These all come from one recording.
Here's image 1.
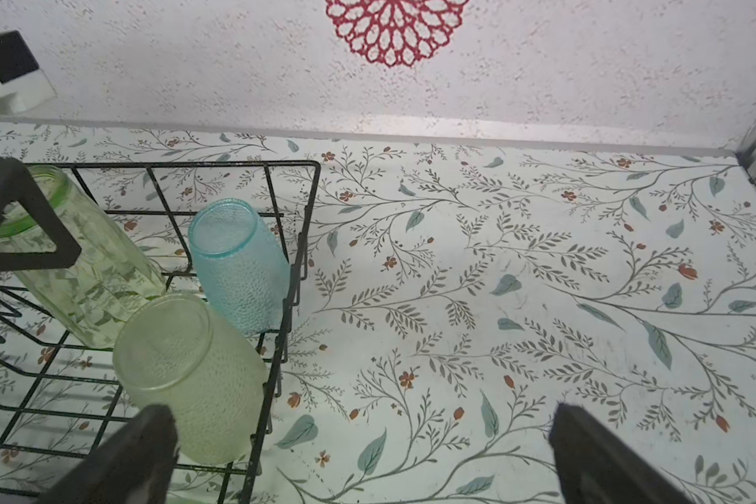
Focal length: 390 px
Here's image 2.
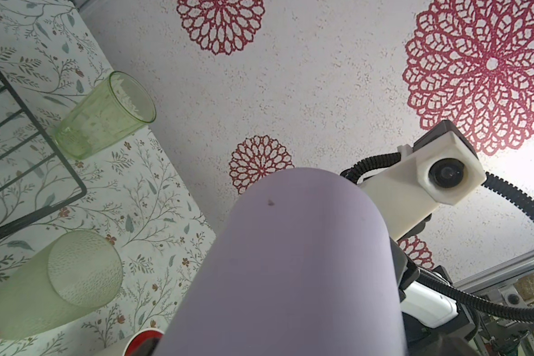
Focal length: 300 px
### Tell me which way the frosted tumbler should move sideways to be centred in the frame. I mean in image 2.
right

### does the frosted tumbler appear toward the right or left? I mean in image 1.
left

